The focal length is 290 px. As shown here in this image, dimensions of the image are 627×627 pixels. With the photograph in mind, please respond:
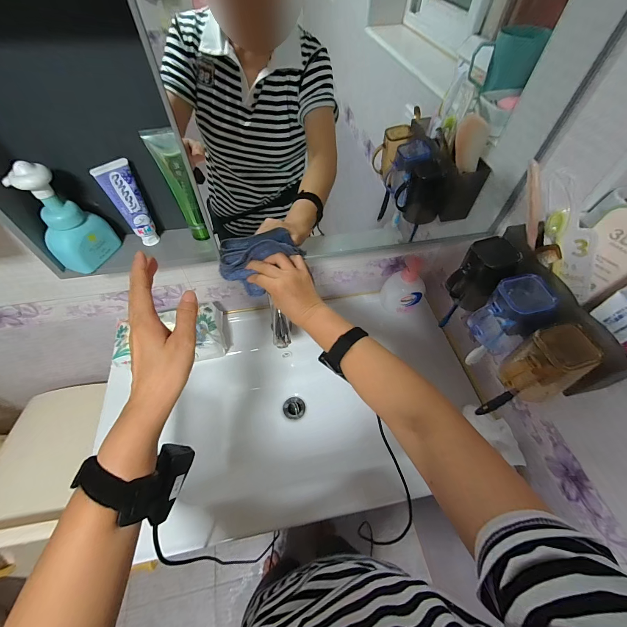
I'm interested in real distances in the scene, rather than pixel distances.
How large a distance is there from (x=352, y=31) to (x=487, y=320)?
4.252 feet

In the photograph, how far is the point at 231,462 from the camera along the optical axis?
662 millimetres

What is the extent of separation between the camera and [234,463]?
65.4 cm

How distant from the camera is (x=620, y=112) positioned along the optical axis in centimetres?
33.8

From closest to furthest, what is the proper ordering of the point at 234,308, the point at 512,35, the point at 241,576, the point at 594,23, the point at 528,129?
the point at 594,23
the point at 528,129
the point at 512,35
the point at 234,308
the point at 241,576

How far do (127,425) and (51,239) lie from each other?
33.4cm

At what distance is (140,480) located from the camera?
254mm

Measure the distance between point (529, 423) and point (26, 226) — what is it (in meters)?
0.85

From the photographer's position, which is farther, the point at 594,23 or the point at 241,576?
the point at 241,576

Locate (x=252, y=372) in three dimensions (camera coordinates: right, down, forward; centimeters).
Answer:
(-16.6, 16.1, 78.8)

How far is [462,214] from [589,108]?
0.810ft

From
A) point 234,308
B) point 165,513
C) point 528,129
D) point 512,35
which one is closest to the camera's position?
point 165,513

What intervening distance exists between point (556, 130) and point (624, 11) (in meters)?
0.12

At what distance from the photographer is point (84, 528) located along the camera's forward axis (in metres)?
0.23

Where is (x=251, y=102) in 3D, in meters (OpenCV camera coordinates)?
(-0.152, -0.513, 0.702)

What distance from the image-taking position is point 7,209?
362mm

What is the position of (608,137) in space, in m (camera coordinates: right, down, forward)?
(0.361, -0.215, 0.353)

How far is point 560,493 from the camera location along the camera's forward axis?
48.3 centimetres

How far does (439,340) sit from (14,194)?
804 mm

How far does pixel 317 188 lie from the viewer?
61.4 cm

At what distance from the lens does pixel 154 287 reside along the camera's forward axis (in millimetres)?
633

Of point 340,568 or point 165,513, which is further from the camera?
point 340,568

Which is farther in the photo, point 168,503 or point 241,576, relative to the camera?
point 241,576
